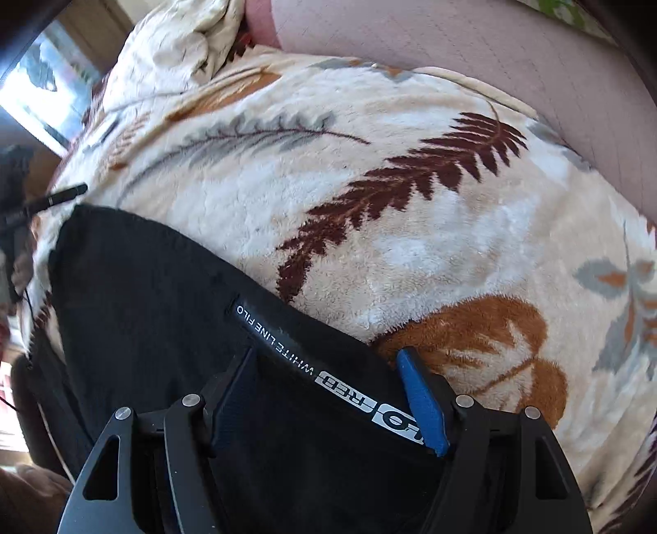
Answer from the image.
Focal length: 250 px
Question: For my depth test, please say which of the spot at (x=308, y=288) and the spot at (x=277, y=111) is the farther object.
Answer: the spot at (x=277, y=111)

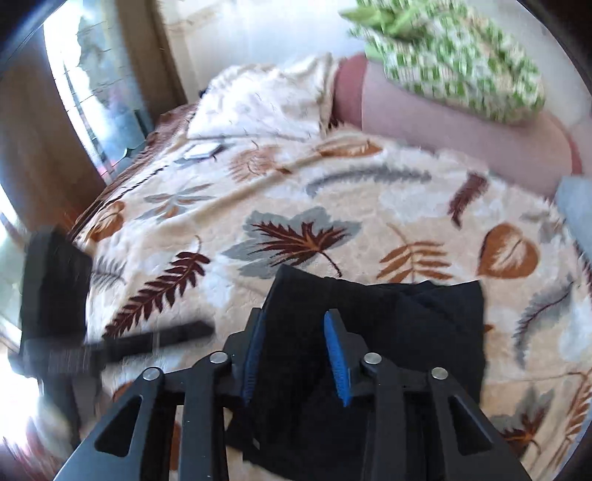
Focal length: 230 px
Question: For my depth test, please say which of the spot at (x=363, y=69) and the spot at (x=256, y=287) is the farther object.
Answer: the spot at (x=363, y=69)

